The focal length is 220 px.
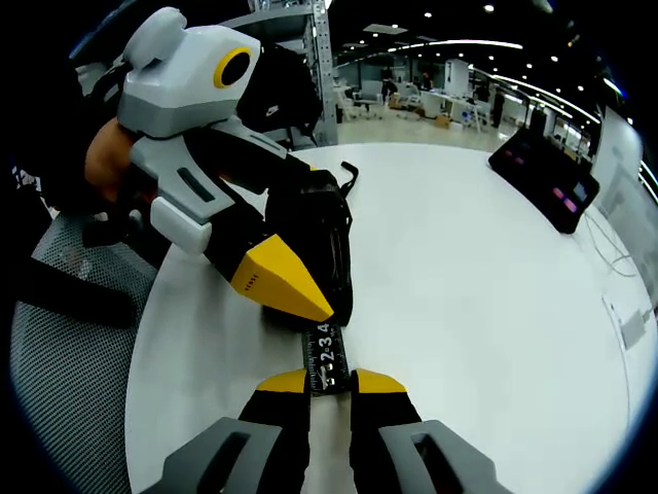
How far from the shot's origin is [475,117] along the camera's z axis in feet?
9.14

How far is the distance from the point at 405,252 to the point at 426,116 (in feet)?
14.38

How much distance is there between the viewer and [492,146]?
236.7cm

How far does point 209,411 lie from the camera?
0.11m

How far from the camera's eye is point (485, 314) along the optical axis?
0.463 feet

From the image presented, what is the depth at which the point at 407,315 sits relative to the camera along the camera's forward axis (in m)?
0.15

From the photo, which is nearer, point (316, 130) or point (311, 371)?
point (311, 371)

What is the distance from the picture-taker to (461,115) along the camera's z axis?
2.79 metres

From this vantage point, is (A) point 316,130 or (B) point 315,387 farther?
(A) point 316,130

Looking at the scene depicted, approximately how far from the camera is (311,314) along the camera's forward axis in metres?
0.11

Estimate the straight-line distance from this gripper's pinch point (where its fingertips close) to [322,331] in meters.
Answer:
0.02

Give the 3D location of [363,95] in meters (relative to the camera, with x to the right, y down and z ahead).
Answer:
(0.655, -3.363, 3.388)

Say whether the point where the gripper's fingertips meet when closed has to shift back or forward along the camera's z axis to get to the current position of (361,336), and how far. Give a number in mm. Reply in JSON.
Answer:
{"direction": "forward", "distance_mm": 21}

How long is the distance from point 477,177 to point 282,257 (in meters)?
0.36

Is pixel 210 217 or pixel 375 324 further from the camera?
pixel 375 324

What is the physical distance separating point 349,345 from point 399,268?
80 millimetres

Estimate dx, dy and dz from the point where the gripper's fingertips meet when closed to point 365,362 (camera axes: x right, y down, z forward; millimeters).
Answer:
(19, 5, 8)

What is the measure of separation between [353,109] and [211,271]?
4375mm

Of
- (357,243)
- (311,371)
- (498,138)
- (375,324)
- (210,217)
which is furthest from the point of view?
(498,138)

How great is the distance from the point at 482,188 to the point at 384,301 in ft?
0.85

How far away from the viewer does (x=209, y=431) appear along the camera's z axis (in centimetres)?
4.7

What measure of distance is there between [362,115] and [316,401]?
421.0 centimetres

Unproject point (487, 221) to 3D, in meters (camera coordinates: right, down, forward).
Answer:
(0.191, -0.050, 0.211)

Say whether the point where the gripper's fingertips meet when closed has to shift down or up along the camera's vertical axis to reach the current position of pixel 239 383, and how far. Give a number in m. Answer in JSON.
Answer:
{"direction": "down", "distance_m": 0.024}

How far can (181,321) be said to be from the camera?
16.4cm

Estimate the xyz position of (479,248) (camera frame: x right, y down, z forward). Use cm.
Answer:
(15.2, -1.5, 18.5)

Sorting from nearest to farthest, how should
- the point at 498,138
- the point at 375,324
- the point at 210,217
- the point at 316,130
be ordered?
the point at 210,217 < the point at 375,324 < the point at 316,130 < the point at 498,138
